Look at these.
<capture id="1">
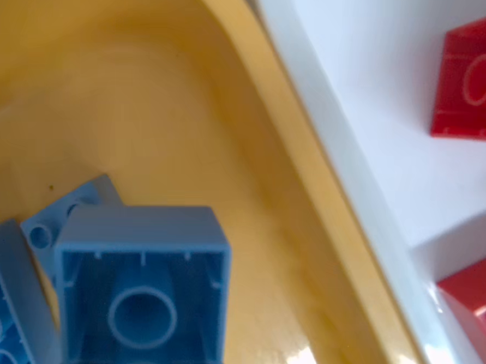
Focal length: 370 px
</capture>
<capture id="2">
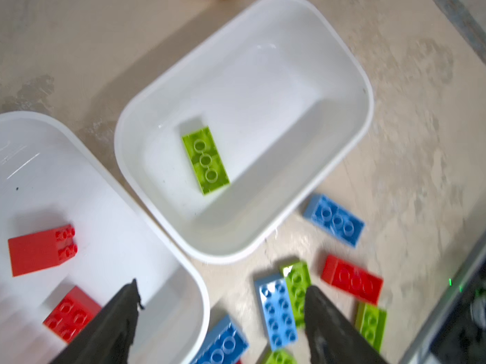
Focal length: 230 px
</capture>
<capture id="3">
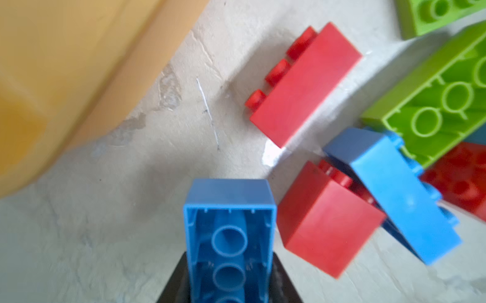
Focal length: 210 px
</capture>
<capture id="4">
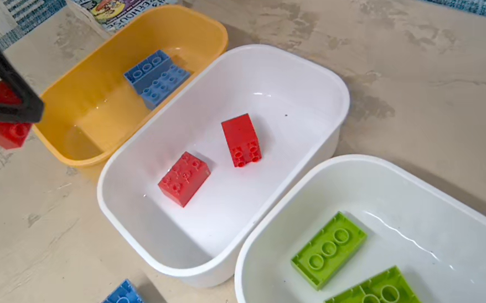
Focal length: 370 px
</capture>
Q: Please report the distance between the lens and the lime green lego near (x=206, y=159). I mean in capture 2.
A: 247 millimeters
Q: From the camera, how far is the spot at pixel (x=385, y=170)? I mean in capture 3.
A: 95 millimeters
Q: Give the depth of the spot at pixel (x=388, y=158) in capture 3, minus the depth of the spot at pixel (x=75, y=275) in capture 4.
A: -281 millimeters
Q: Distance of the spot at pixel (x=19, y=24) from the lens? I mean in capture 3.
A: 101 millimeters
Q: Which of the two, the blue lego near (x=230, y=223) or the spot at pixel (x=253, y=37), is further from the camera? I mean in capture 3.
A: The spot at pixel (x=253, y=37)
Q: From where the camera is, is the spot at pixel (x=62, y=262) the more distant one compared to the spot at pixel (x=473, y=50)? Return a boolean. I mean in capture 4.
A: False
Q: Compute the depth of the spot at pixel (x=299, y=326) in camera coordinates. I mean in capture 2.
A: 282 millimeters
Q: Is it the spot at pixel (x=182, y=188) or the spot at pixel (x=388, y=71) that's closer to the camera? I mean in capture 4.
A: The spot at pixel (x=182, y=188)
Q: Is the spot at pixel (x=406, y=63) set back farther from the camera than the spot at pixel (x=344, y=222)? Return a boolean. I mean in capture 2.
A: True
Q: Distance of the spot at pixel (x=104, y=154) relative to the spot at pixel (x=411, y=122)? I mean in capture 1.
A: 106 millimeters
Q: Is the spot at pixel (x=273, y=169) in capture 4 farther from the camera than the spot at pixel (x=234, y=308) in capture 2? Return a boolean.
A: True
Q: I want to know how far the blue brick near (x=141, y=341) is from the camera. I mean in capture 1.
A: 67 millimeters
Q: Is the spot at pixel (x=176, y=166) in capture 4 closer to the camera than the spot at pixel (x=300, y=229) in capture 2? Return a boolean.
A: False
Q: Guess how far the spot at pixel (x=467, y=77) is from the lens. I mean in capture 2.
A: 373 millimeters
